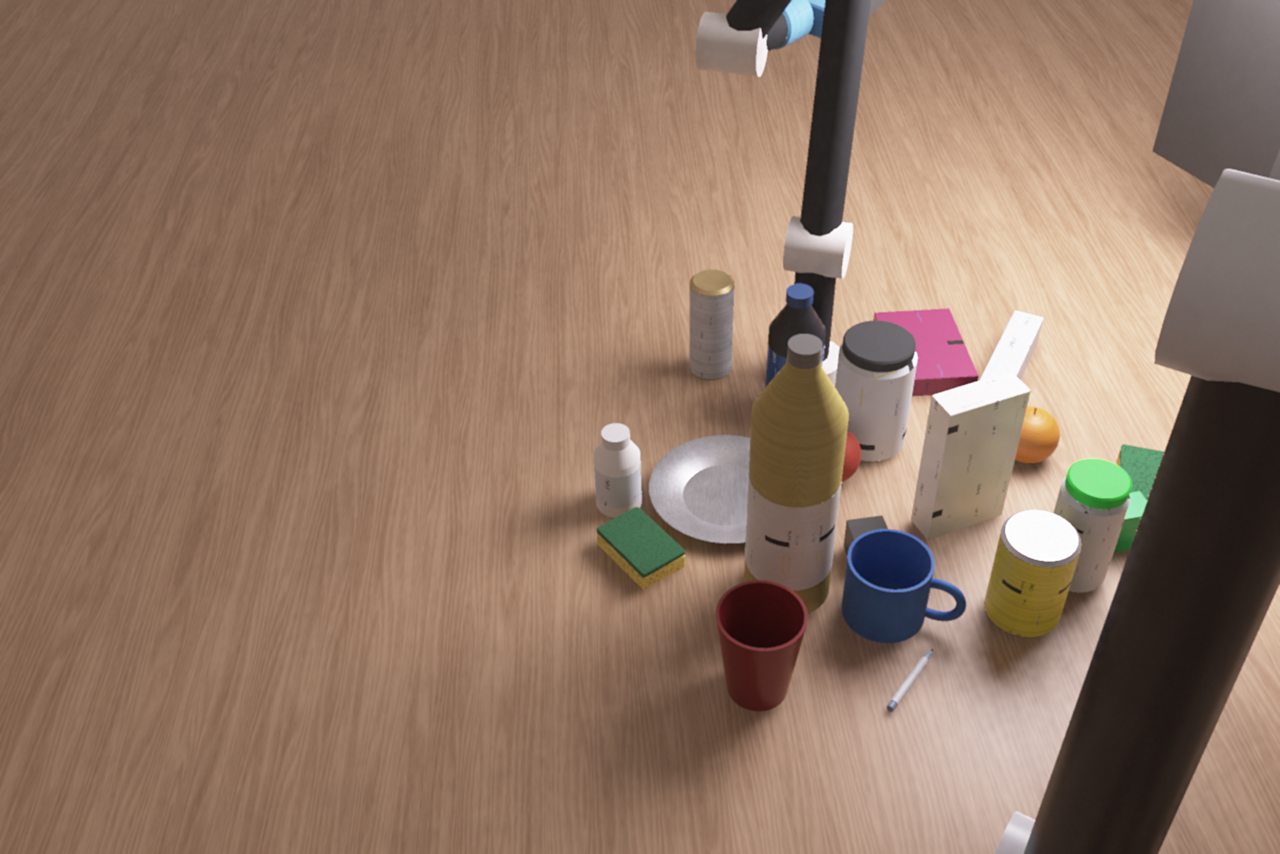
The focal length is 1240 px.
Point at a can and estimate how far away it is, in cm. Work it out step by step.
Position in the image: (711, 324)
Edges: (710, 379), (712, 269)
Apparent size = √((712 − 710)² + (379 − 269)²) = 110 px
Physical size ≈ 13.9 cm
Distance from the camera = focal length × physical size / apparent size = 1240 × 13.9 / 110 = 156.7 cm
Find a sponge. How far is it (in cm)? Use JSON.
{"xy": [640, 547], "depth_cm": 129.6}
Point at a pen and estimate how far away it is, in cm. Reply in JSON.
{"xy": [908, 682], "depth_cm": 117.9}
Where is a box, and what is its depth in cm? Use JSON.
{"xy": [968, 454], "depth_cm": 126.3}
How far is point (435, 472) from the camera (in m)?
1.43
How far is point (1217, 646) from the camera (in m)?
0.67
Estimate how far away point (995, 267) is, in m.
1.72
